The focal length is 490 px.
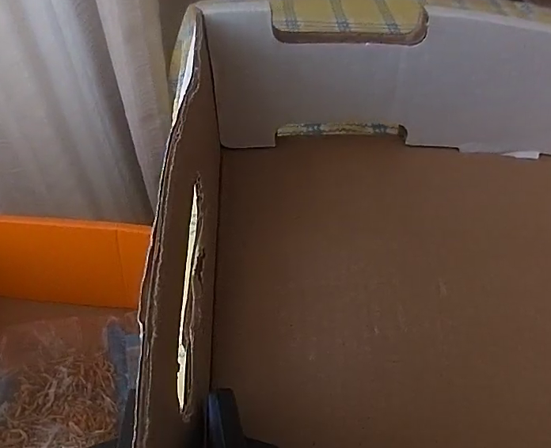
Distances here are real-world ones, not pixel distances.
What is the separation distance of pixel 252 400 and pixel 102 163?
0.307m

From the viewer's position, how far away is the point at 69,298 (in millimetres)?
296

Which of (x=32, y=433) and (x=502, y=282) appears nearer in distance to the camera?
(x=502, y=282)

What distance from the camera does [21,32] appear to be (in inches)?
10.31

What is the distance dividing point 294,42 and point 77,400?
226 millimetres

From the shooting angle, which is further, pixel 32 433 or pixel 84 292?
pixel 84 292

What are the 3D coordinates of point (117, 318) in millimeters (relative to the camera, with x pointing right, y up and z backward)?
(-102, -61, -303)

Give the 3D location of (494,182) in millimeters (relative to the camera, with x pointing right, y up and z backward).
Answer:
(90, 19, -186)

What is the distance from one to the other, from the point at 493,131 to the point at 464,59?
0.122 feet

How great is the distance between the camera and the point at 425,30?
0.513 ft

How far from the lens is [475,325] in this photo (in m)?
0.148

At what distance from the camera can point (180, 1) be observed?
39.5 centimetres

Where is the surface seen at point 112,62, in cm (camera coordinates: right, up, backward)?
(-11.3, 11.9, -32.7)

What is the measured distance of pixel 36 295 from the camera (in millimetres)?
295

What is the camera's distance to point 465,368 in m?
0.140

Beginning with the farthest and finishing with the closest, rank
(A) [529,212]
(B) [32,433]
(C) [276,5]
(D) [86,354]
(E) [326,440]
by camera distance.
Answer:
(D) [86,354], (B) [32,433], (A) [529,212], (C) [276,5], (E) [326,440]

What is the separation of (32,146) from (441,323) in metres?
0.307

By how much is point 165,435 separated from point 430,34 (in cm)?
15.0

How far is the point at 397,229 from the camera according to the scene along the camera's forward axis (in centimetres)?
17.0

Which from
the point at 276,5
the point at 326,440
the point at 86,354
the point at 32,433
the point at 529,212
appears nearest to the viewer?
the point at 326,440

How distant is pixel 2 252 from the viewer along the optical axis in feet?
0.848

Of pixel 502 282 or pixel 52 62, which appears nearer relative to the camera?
pixel 502 282

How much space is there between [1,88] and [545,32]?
308 mm
